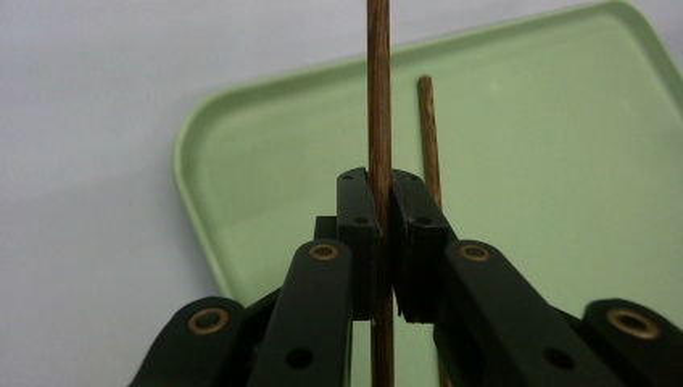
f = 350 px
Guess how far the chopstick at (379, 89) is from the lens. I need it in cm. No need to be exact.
Depth: 9 centimeters.
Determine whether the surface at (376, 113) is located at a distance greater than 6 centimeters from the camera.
Yes.
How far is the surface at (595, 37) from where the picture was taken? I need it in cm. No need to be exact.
About 27 centimeters.
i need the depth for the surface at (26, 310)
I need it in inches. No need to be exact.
That's 4 inches.
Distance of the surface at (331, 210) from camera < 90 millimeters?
No.
